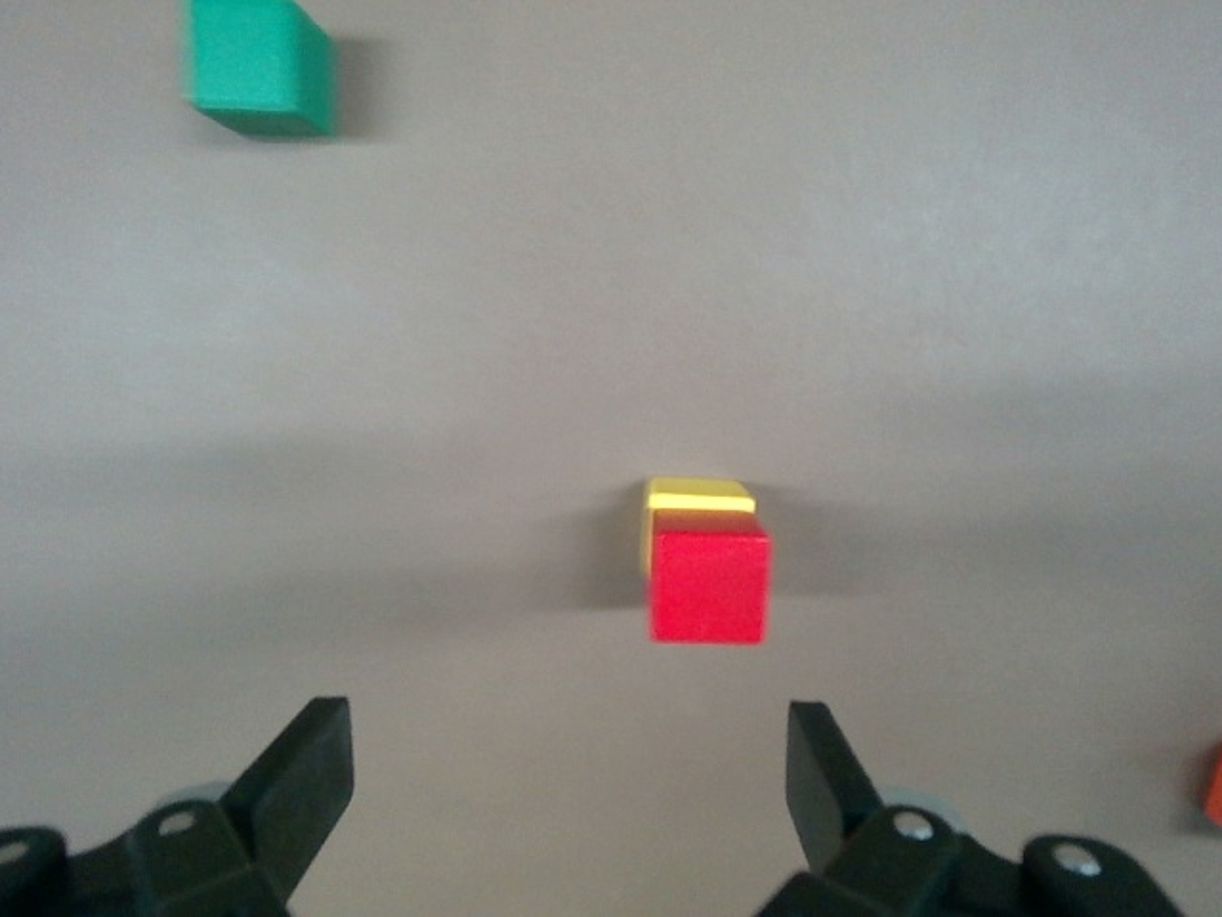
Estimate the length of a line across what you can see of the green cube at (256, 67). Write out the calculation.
Physical size: about 6.6 cm
Endpoints: (186, 67), (333, 67)
Size in the image = 333 - 186 = 147 px
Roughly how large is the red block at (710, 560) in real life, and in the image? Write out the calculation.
Physical size: about 5.8 cm
Endpoints: (707, 643), (712, 513)
Size in the image = sqrt((712 - 707)^2 + (643 - 513)^2) = 130 px
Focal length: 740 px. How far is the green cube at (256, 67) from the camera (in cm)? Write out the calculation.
Depth = focal length * physical size / size in the image = 740 * 6.6 / 147 = 33.2 cm
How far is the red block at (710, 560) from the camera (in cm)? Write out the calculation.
Depth = focal length * physical size / size in the image = 740 * 5.8 / 130 = 33.0 cm
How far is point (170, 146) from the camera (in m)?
0.39
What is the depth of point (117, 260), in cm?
40.2
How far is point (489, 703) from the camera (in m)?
0.44
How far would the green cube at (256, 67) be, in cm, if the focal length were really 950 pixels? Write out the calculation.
Depth = focal length * physical size / size in the image = 950 * 6.6 / 147 = 42.7 cm
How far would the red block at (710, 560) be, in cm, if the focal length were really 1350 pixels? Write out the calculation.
Depth = focal length * physical size / size in the image = 1350 * 5.8 / 130 = 60.2 cm
